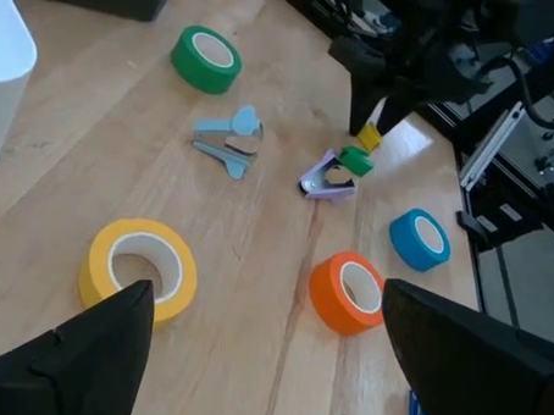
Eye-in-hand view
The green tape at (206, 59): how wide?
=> 2.3 inches
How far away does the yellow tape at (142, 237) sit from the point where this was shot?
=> 8.9 inches
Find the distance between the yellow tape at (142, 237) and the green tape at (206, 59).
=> 7.9 inches
